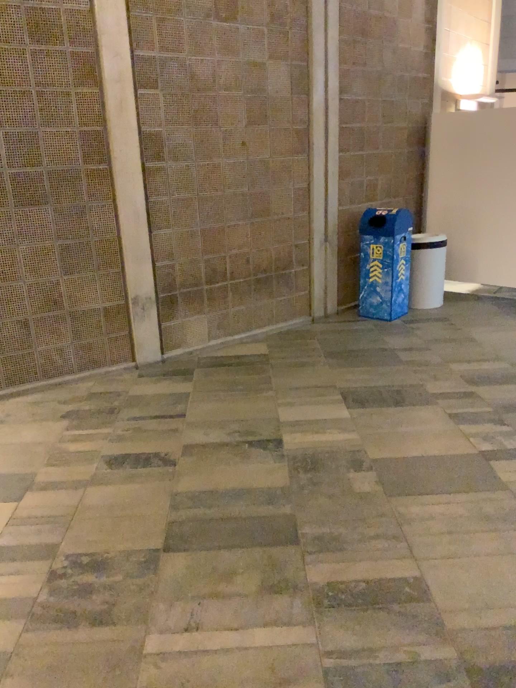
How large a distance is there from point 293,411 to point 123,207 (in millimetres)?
1981

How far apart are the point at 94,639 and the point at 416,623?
1139 mm

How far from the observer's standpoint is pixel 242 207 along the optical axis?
16.1 ft

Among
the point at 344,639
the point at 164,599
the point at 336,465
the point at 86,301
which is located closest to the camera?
the point at 344,639

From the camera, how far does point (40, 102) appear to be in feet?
12.5

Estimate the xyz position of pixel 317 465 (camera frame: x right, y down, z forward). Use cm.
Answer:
(33, 69, 307)

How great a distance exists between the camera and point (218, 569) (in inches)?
91.5

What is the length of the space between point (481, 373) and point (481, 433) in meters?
0.93

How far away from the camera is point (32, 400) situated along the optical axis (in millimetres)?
4066

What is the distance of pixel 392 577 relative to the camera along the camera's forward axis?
2.22 m

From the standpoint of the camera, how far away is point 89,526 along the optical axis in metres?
2.62

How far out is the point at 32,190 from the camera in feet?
12.8

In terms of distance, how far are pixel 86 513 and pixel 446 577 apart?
1635 millimetres

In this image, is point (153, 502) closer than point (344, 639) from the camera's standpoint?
No

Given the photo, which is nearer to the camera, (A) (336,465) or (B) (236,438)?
(A) (336,465)

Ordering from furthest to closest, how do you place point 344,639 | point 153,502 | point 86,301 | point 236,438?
point 86,301
point 236,438
point 153,502
point 344,639

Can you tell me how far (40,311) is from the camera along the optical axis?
413 centimetres

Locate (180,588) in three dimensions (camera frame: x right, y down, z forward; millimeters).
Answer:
(-300, 986, 2227)

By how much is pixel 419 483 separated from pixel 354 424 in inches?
28.2

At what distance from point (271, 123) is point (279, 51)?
0.59 m

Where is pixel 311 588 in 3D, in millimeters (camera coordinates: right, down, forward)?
(211, 970, 2191)

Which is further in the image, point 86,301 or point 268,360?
point 268,360

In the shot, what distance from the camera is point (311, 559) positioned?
2.35 meters
